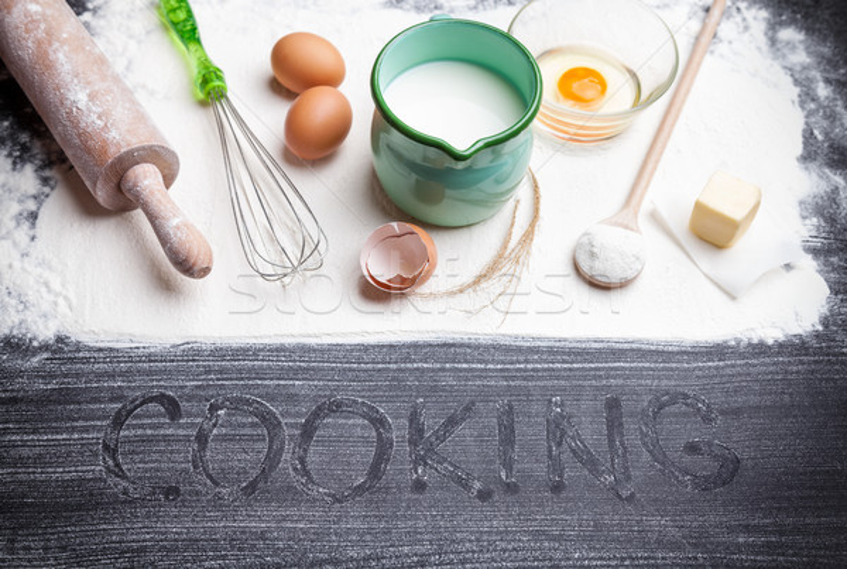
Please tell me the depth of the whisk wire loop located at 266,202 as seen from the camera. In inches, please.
Approx. 31.2 inches

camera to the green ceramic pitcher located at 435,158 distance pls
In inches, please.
Approx. 27.9 inches

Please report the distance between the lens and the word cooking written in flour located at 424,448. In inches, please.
Approx. 28.6 inches

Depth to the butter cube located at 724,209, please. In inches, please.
Approx. 29.8 inches

